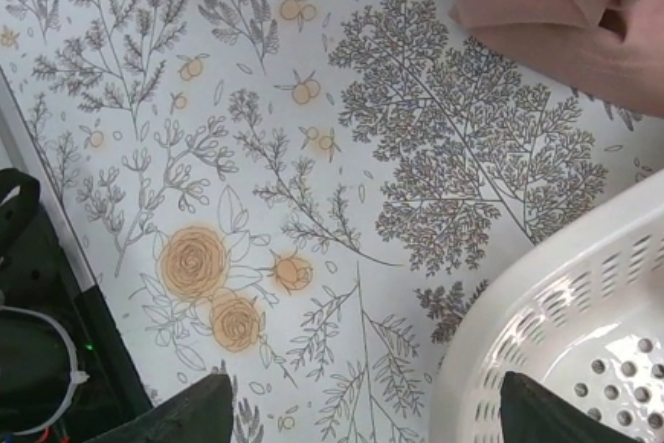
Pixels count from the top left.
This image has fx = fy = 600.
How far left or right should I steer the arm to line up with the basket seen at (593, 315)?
3.7 in to the right
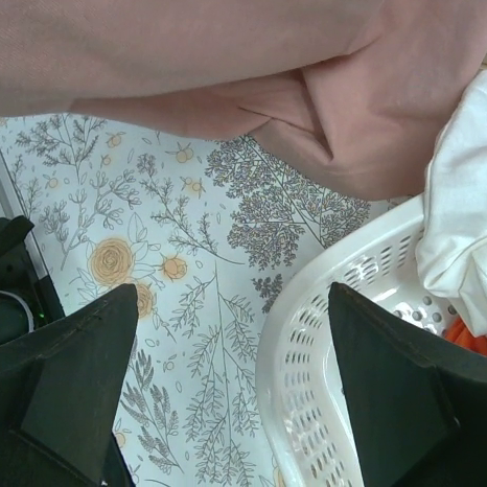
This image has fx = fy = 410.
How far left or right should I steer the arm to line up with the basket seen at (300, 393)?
1.5 in to the right
